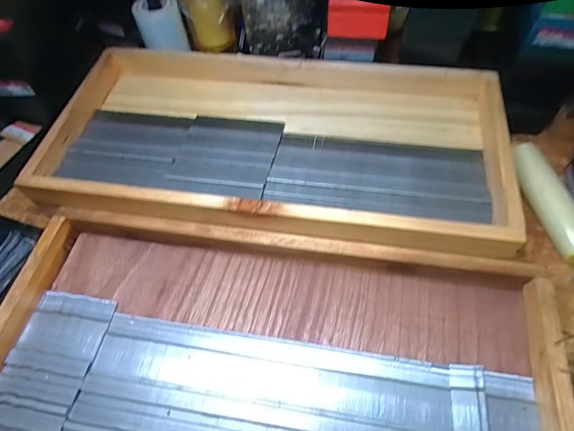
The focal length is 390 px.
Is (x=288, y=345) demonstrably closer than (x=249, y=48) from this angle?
Yes

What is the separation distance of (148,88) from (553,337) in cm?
45.4

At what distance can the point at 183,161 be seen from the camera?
1.252 feet

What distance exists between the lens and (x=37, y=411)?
296 mm

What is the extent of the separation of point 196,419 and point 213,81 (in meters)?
0.34

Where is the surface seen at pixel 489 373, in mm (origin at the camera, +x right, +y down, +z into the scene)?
(155, 121, 292)

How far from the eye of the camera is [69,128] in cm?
39.6

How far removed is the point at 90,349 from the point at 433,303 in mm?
288

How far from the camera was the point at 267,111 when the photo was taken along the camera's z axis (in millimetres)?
417

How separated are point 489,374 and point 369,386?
9.2cm

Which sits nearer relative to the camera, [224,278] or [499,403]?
[499,403]

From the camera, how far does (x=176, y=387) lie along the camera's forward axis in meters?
0.30

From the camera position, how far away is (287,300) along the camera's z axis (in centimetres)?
33.5

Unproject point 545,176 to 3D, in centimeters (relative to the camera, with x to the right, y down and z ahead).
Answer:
(24.1, -3.6, 35.4)

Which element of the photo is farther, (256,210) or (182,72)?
(182,72)

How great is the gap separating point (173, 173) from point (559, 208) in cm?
35.5

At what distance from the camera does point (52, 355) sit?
0.32 meters

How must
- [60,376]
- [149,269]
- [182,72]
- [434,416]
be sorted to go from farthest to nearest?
[182,72] > [149,269] > [60,376] > [434,416]

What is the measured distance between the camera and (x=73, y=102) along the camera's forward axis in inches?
16.00

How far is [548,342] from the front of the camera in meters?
0.28

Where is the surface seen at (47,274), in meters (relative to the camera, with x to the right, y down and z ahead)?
(-0.213, 0.052, 0.351)

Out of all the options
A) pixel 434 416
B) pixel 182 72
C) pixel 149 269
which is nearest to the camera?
pixel 434 416

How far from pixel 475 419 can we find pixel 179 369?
0.737ft
